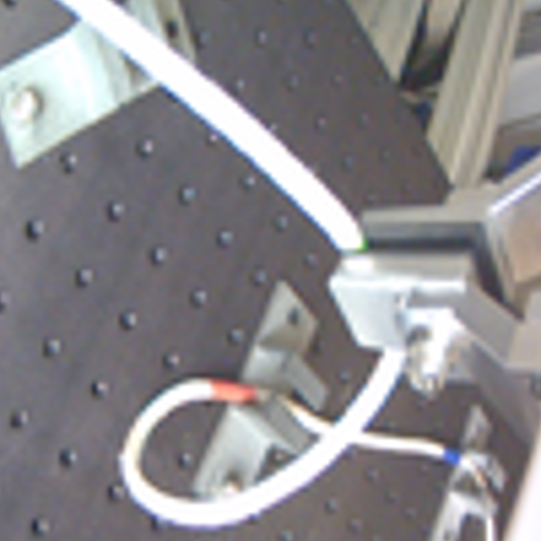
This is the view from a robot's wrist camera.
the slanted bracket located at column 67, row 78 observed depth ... 212 millimeters.
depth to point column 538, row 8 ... 988 millimeters.
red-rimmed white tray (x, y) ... Not in view.
